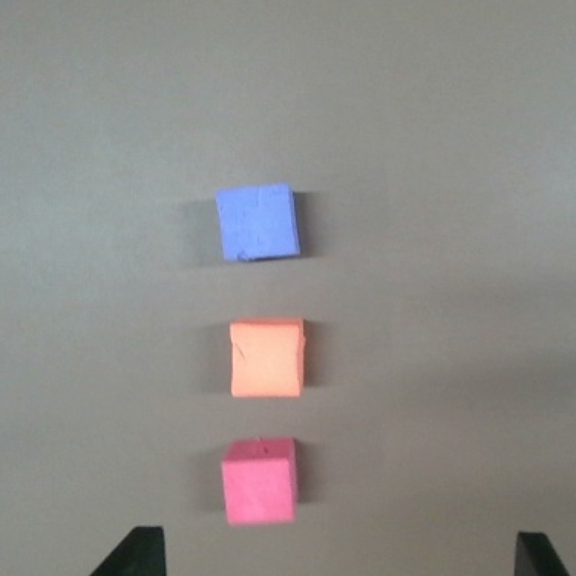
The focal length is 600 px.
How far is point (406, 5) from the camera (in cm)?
53.6
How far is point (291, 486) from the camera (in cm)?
54.6
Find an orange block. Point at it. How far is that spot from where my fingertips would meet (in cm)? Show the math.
Where the fingertips would meet: at (341, 565), depth ≈ 16.4 cm
Orange block: at (267, 345), depth ≈ 51.3 cm
Forward = object depth - fingertip depth = 51.3 - 16.4 = 34.9 cm
Right of the fingertips ≈ -8.6 cm
Down from the fingertips ≈ -5.8 cm
Total distance = sqrt(forward^2 + right^2 + down^2) = sqrt(34.9^2 + (-8.6)^2 + (-5.8)^2) = 36.4 cm
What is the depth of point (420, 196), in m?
0.562
